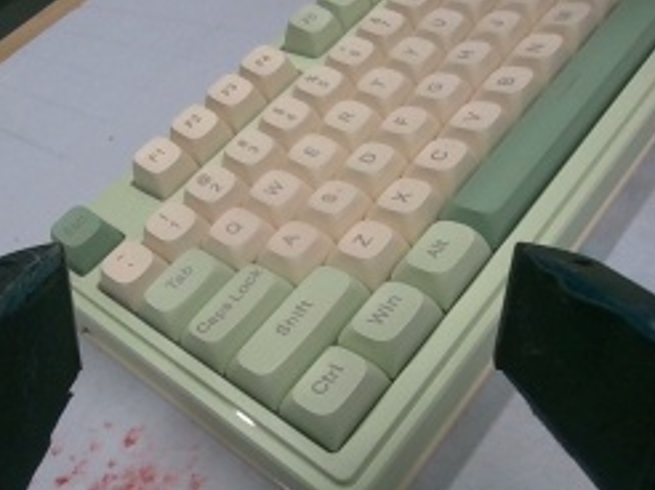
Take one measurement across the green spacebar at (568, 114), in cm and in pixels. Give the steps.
Physical size ≈ 1.7 cm
Edge pixels: (544, 94), (587, 130)
Size in pixels = √((587 − 544)² + (130 − 94)²) = 56 px
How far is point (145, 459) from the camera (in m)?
0.173
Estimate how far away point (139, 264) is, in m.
0.174
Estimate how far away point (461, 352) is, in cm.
14.1
